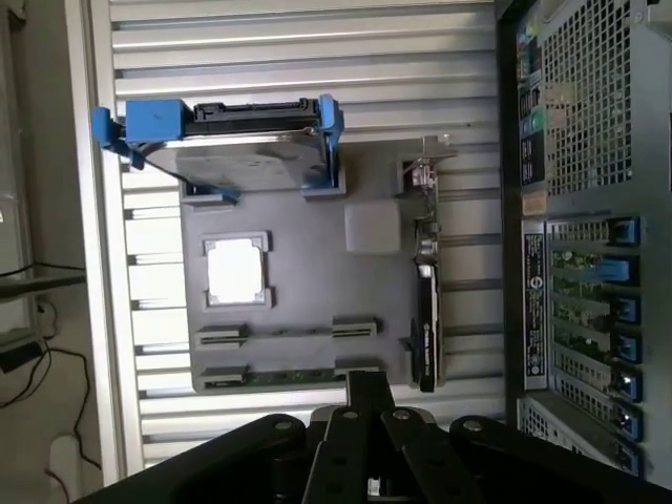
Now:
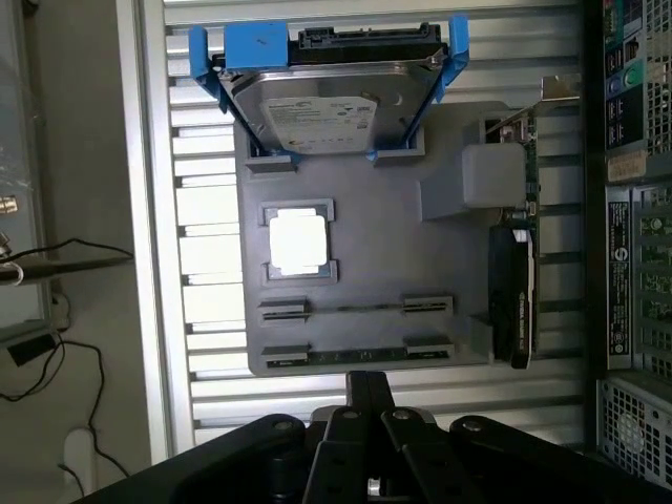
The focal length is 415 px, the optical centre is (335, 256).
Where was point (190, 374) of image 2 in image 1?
[139, 392]
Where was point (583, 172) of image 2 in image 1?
[501, 206]
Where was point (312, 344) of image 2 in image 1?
[251, 366]
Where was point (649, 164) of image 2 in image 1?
[549, 203]
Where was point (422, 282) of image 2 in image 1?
[352, 308]
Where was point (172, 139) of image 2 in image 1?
[122, 174]
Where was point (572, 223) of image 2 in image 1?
[494, 252]
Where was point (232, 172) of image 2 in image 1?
[177, 205]
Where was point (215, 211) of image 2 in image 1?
[162, 241]
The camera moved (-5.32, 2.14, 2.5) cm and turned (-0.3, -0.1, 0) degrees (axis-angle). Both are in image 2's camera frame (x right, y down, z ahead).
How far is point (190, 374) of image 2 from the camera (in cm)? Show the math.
Match in image 1: (139, 392)
Lens distortion: small
Without the rotation = (139, 392) rotated by (0.3, 0.1, 0) degrees = (140, 389)
Parallax in x = 140 - 190 = -50 px
Pixels from centre = 140 - 335 = -195 px
Depth = (focal length * move right - pixels from centre * move ahead) / parallax = (415 * (-5.32) - (-195) * 2.5) / (-50) = (-2207.8 - (-487.5)) / (-50) = -1720.3 / (-50) = 34.4 cm
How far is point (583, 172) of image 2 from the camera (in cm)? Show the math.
Match in image 1: (501, 206)
Lens distortion: small
Without the rotation = (501, 206) rotated by (0.3, 0.1, 0) degrees = (502, 204)
Parallax in x = 502 - 583 = -81 px
Pixels from centre = 502 - 335 = 167 px
Depth = (focal length * move right - pixels from centre * move ahead) / parallax = (415 * (-5.32) - 167 * 2.5) / (-81) = (-2207.8 - 417.5) / (-81) = -2625.3 / (-81) = 32.4 cm
